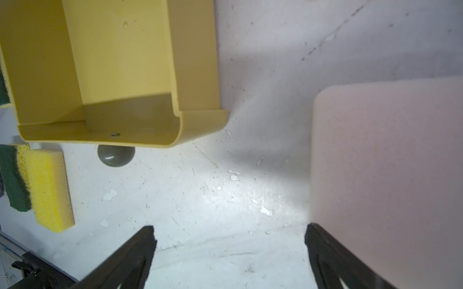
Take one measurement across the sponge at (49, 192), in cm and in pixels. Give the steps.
Real size: about 12.1 cm
Edge pixels: (42, 149), (56, 232)
Apparent size = sqrt((56 - 42)^2 + (232 - 149)^2) = 84 px
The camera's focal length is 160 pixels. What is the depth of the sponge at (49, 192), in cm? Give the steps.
Depth = focal length * real size / apparent size = 160 * 12.1 / 84 = 23.0 cm
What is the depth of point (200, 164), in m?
0.15
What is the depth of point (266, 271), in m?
0.14
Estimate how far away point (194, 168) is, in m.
0.16
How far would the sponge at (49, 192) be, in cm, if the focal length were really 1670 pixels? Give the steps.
Depth = focal length * real size / apparent size = 1670 * 12.1 / 84 = 240.6 cm
